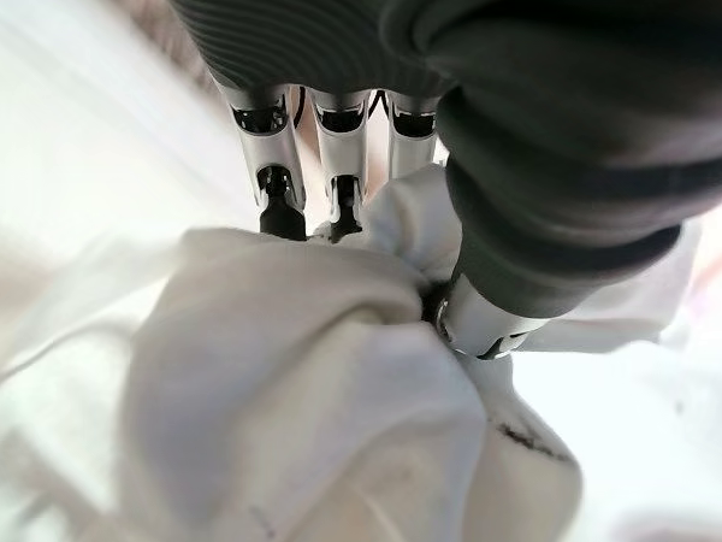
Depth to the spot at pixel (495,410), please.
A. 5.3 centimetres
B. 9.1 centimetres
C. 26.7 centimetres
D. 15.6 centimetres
B
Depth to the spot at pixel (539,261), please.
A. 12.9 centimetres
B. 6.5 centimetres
B
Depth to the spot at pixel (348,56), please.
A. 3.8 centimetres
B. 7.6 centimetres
B
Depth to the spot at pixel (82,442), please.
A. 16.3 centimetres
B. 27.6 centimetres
A
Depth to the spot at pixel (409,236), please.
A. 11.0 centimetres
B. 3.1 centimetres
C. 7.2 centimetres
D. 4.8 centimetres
A
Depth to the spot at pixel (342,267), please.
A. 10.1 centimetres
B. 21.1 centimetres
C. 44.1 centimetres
A
